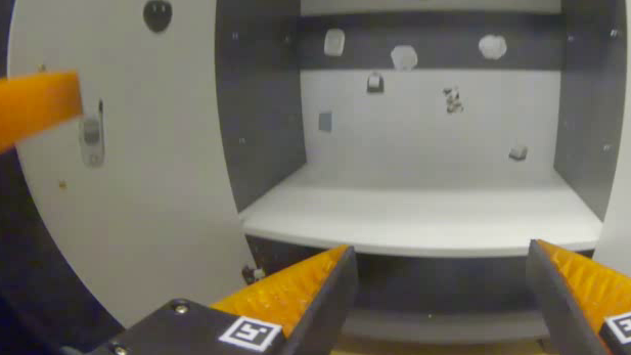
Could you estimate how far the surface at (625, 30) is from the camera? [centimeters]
18.4 cm

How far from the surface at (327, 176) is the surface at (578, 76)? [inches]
18.1 in

